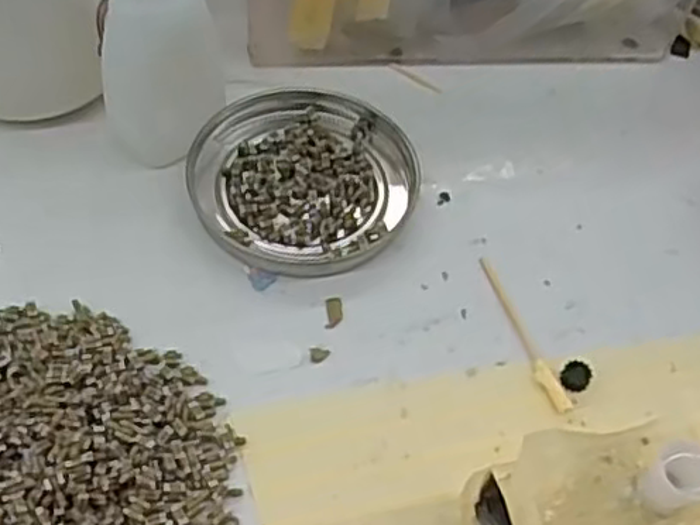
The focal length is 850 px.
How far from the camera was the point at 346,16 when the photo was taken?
1.059 feet

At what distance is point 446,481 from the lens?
0.242 metres

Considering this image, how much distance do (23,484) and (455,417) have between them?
12.4cm

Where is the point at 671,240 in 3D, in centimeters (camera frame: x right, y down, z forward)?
(11.4, -0.8, 30.6)

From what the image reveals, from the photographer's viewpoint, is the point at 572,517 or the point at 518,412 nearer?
the point at 572,517

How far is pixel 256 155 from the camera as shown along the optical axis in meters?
0.304

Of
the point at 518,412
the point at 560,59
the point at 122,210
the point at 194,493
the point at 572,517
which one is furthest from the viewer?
the point at 560,59

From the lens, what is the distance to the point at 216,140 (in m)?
0.304

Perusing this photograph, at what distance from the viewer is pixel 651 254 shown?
302 millimetres

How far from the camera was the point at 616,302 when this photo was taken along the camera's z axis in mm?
286

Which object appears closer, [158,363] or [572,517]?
[572,517]

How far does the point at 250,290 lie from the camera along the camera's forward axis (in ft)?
0.903

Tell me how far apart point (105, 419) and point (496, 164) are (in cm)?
16.9

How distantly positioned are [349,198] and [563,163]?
8.7cm

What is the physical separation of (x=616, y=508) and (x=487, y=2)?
202 millimetres

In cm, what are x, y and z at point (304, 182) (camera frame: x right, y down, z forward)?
(-1.6, -2.8, 29.9)

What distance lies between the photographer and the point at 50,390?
241mm

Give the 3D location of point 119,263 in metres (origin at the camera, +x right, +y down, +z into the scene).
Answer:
(-0.076, 0.000, 0.275)

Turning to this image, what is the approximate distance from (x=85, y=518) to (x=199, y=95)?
0.484 feet

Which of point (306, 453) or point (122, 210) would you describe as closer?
point (306, 453)

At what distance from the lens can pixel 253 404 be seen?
9.90 inches

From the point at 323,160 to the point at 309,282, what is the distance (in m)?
0.052

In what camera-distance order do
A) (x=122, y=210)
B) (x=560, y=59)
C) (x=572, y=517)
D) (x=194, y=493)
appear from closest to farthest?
(x=572, y=517), (x=194, y=493), (x=122, y=210), (x=560, y=59)
